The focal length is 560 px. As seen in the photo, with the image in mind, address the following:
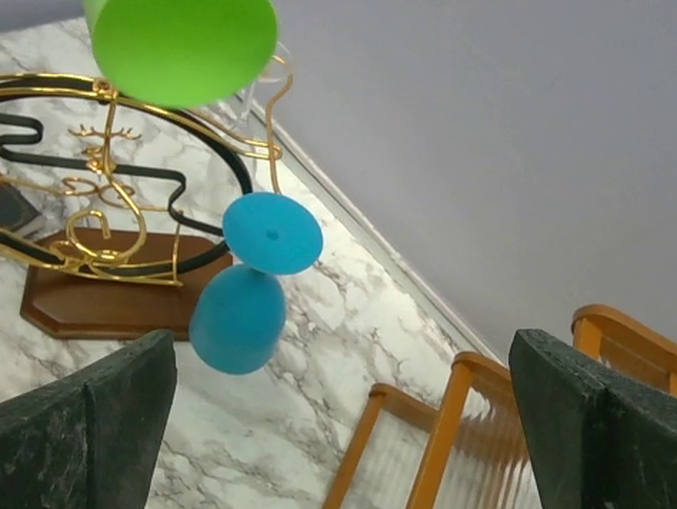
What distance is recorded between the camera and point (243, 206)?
42.4 centimetres

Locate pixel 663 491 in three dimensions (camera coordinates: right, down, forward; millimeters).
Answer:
(44, 32, 72)

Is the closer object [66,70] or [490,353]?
[490,353]

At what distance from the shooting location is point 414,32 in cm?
62.7

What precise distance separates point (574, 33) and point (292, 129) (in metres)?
0.449

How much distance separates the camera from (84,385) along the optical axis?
10.4 centimetres

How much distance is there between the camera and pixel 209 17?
24.3cm

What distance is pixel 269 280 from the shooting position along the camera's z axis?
0.473 meters

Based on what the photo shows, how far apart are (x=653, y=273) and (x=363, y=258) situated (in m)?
0.363

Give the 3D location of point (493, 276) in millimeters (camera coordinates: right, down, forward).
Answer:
(196, 28, 701)

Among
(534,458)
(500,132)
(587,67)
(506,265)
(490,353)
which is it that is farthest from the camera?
(490,353)

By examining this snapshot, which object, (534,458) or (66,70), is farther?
(66,70)

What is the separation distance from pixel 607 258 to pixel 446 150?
0.722 feet

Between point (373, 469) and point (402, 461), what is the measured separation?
36 millimetres

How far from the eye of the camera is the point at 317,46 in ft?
2.437

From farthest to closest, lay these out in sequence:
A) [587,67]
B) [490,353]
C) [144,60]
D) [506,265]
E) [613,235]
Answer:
[490,353] → [506,265] → [613,235] → [587,67] → [144,60]

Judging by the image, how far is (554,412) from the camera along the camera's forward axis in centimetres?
11.4

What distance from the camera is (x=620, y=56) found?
48.7 centimetres

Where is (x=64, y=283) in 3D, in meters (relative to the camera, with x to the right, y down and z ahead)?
(-0.292, 0.032, 0.615)

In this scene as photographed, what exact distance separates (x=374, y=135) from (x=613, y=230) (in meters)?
0.321

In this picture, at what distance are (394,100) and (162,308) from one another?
36.6 cm

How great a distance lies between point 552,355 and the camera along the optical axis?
11.7 cm
